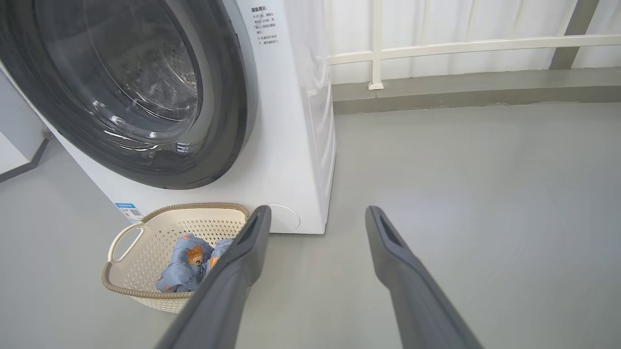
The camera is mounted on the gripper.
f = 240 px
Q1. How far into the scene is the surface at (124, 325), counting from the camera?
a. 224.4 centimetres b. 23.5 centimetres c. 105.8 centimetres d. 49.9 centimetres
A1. d.

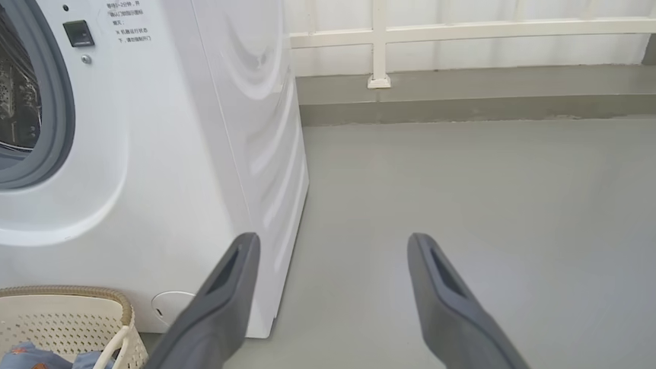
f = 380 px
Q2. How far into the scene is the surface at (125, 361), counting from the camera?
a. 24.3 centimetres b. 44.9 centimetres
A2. b.

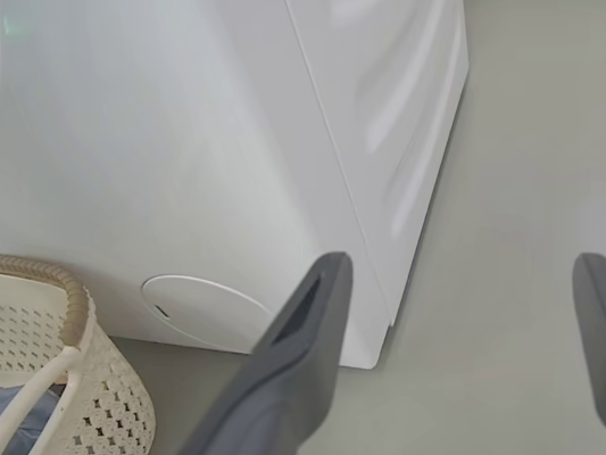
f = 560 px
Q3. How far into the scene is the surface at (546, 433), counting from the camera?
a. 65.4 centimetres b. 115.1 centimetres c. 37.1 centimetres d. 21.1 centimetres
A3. c.

